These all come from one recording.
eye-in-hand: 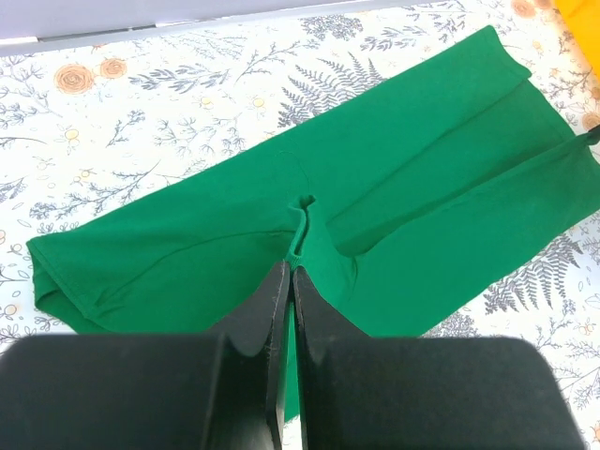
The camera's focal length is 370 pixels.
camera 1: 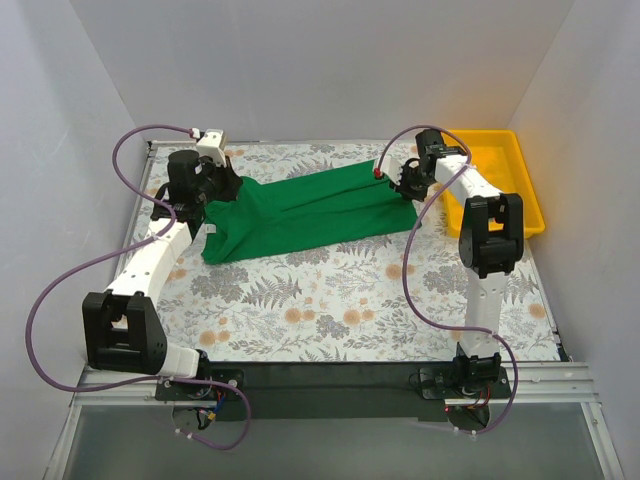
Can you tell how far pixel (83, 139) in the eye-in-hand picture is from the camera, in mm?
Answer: Close to 364 millimetres.
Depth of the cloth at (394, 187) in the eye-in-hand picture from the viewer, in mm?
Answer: That's 403 millimetres.
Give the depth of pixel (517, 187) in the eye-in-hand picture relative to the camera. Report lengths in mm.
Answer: About 424 millimetres from the camera.
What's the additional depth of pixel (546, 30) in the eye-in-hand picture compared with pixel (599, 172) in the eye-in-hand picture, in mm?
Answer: Depth difference is 79 millimetres.
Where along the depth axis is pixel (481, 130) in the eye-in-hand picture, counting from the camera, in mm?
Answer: I'd say 449 millimetres.
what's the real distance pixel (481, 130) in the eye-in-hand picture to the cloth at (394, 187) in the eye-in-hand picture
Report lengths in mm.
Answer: I get 150 millimetres.
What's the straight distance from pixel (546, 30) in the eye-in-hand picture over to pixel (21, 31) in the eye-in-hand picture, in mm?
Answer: Somewhere around 673 millimetres.
